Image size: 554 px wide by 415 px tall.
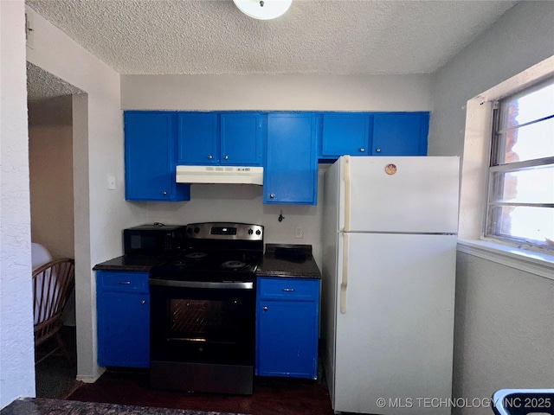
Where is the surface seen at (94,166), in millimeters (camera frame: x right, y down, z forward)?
(-1420, -320, 1807)

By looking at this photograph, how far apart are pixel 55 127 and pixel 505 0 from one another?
3682mm

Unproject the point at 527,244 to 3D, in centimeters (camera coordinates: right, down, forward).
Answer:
(137, 20, 127)

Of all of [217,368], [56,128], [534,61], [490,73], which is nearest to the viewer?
[534,61]

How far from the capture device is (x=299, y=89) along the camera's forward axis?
2008 mm

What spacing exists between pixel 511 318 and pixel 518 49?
1414 millimetres

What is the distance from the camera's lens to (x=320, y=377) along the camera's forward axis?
1897 mm

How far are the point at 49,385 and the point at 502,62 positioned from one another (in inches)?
148

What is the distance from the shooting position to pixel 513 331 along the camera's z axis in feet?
3.85

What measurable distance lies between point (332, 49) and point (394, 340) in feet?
6.65

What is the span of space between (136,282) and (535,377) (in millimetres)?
2406

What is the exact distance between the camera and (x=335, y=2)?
126 cm

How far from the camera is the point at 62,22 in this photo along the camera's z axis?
145cm

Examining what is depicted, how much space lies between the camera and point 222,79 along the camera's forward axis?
6.66 ft

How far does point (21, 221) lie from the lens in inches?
25.0

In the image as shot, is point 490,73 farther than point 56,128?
No

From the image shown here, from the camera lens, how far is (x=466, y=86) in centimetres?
160

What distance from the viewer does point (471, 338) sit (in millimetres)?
1443

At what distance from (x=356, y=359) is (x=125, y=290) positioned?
1761 millimetres

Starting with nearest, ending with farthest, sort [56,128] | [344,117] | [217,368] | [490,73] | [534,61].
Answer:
[534,61] < [490,73] < [217,368] < [344,117] < [56,128]

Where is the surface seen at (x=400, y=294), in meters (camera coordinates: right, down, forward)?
(0.79, 0.56, 1.49)

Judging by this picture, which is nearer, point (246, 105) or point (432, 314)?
point (432, 314)

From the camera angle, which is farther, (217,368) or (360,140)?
(360,140)
